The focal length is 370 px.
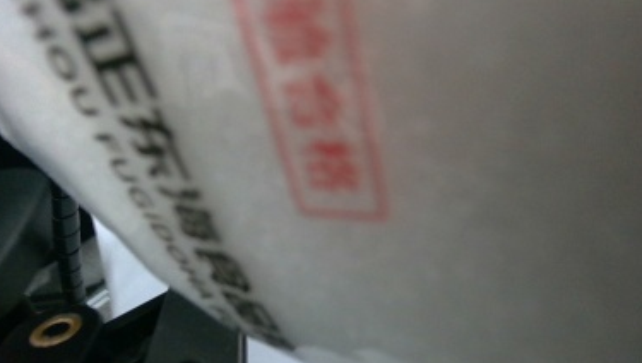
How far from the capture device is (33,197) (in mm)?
177

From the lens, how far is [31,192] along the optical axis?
0.591 feet

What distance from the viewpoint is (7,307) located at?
0.152m

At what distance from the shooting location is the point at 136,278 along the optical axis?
23.2 centimetres
